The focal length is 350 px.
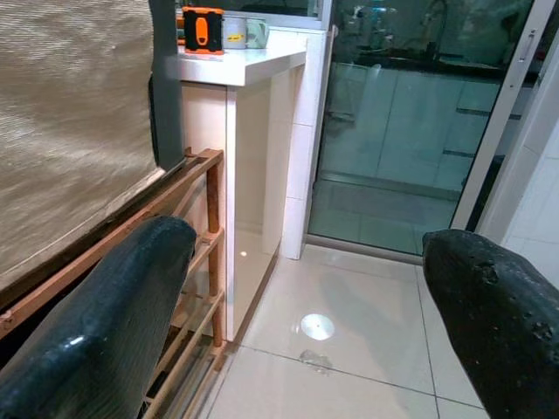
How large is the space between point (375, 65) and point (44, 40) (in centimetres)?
106.2

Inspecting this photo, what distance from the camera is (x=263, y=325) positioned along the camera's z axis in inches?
41.79

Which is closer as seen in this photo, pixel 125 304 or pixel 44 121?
pixel 125 304

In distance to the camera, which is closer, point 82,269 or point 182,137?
point 82,269

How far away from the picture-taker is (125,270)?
68 mm

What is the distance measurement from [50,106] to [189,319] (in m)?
0.56

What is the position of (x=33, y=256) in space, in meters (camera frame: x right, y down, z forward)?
(-0.221, 0.044, 0.314)

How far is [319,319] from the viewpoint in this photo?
108.8 centimetres

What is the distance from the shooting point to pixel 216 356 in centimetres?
88.1

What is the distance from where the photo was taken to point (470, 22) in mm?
1061

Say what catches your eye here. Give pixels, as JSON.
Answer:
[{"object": "white counter", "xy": [244, 65]}]

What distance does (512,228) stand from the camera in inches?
43.06

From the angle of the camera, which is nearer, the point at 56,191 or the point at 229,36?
the point at 56,191

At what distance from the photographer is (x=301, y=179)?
119.5 centimetres

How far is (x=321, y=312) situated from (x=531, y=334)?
3.612 ft

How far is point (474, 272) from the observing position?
0.250 ft

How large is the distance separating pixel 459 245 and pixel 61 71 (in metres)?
0.35

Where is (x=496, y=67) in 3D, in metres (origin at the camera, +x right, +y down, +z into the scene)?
(0.661, -0.429, 1.088)
